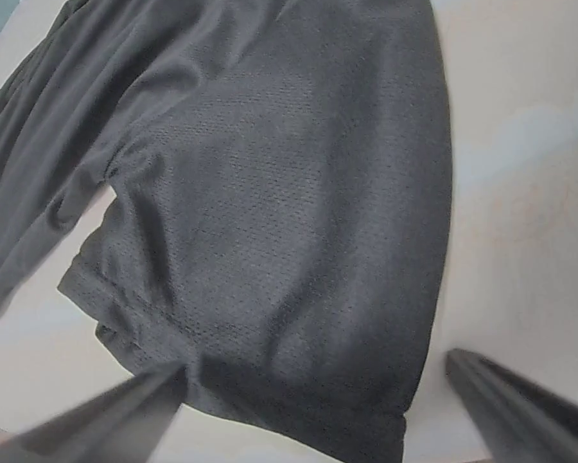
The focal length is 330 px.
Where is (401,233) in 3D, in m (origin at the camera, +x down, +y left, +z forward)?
(0.001, -0.030, 0.086)

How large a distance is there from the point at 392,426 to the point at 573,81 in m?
0.116

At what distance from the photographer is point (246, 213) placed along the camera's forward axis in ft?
0.357

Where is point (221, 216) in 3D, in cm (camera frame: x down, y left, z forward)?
(-0.5, 2.3, 11.3)

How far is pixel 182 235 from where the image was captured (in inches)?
4.69

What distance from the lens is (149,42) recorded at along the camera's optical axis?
0.174 meters

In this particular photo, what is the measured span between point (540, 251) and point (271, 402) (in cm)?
8.6

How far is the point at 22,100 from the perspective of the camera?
287 millimetres

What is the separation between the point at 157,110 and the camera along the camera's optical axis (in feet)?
0.500

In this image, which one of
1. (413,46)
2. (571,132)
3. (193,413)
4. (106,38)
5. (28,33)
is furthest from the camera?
(28,33)

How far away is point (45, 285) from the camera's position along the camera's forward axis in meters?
0.172

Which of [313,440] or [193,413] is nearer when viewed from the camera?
[313,440]

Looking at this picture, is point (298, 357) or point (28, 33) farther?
point (28, 33)

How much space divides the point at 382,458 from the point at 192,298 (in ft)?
0.250

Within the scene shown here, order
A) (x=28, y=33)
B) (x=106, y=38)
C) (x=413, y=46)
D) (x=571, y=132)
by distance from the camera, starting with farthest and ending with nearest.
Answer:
(x=28, y=33) → (x=106, y=38) → (x=413, y=46) → (x=571, y=132)

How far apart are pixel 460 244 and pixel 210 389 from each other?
8.6 centimetres

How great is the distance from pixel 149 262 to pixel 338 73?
0.316 ft

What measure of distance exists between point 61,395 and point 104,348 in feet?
0.158

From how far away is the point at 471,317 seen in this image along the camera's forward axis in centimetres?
7.9

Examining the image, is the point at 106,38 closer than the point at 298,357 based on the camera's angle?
No

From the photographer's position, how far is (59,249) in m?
0.172

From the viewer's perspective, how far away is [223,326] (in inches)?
4.05

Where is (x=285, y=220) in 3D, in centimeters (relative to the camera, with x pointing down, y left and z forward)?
(-0.3, 0.1, 10.1)
